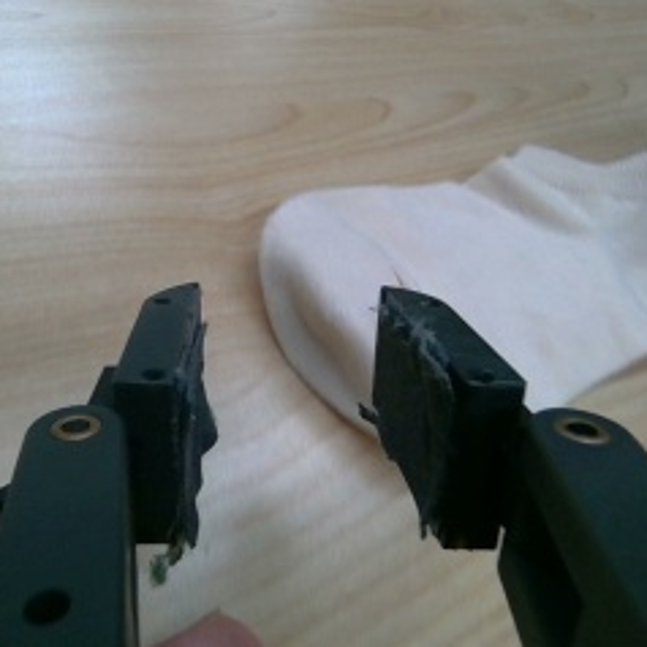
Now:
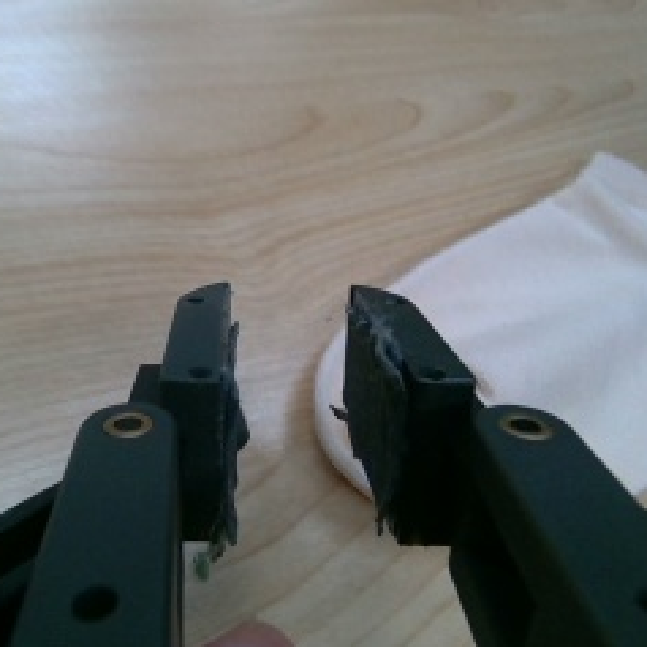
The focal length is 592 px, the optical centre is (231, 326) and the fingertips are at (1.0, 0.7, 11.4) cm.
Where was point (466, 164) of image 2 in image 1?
[430, 150]
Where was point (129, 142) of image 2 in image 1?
[133, 131]
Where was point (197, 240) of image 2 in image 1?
[193, 207]
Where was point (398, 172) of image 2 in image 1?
[368, 156]
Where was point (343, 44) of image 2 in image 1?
[322, 53]
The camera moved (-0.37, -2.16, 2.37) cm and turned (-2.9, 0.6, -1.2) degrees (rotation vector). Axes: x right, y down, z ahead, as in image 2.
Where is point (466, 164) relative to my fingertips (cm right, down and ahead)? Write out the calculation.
In image 1: (430, 150)
Lens distortion: small
With the camera's turn undone = (430, 150) rotated by (2.9, -0.6, 1.2) degrees = (430, 122)
Shift in y = 122 - 164 = -42 px
Pixels from centre = 122 - 326 = -204 px
Depth = (focal length * move down - pixels from centre * move ahead) / shift = (592 * (-2.16) - (-204) * 2.37) / (-42) = (-1278.72 - (-483.48)) / (-42) = -795.24 / (-42) = 18.9 cm
Right of the camera = (x - centre x) * depth / focal length = (466 - 231) * 18.9 / 592 = 7.5 cm
Down from the camera = (y - centre y) * depth / focal length = (164 - 326) * 18.9 / 592 = -5.2 cm
Offset = (right, down, depth) - fingertips = (7.5, -5.2, 18.9) - (1.0, 0.7, 11.4) = (6.5, -5.9, 7.5) cm
Is that point where the fingertips would close? no
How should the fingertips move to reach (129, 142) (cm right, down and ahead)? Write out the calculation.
In image 1: (133, 131)
Lens distortion: small
With the camera's turn undone = (133, 131) rotated by (2.9, -0.6, 1.2) degrees = (129, 95)
Shift in y = 95 - 142 = -47 px
Pixels from centre = 95 - 326 = -231 px
Depth = (focal length * move down - pixels from centre * move ahead) / shift = (592 * (-2.16) - (-231) * 2.37) / (-47) = (-1278.72 - (-547.47)) / (-47) = -731.25 / (-47) = 15.6 cm
Right of the camera = (x - centre x) * depth / focal length = (129 - 231) * 15.6 / 592 = -2.7 cm
Down from the camera = (y - centre y) * depth / focal length = (142 - 326) * 15.6 / 592 = -4.8 cm
Offset = (right, down, depth) - fingertips = (-2.7, -4.8, 15.6) - (1.0, 0.7, 11.4) = (-3.7, -5.5, 4.2) cm
Is that point where the fingertips would close? no
